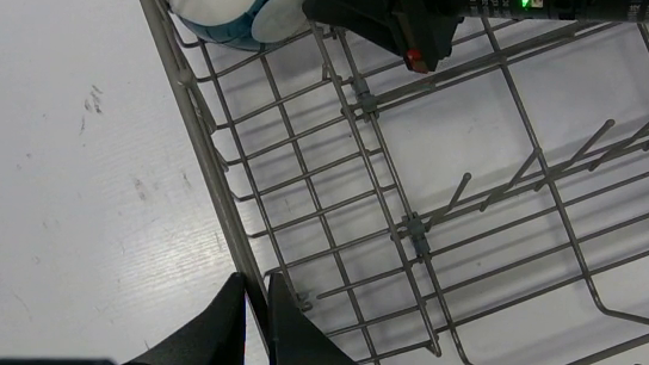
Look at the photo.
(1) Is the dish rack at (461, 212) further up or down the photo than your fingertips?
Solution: Up.
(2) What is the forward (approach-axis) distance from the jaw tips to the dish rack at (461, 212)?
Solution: 0.171 m.
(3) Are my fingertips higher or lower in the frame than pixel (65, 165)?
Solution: Lower.
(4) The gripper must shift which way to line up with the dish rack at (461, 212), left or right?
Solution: Right.
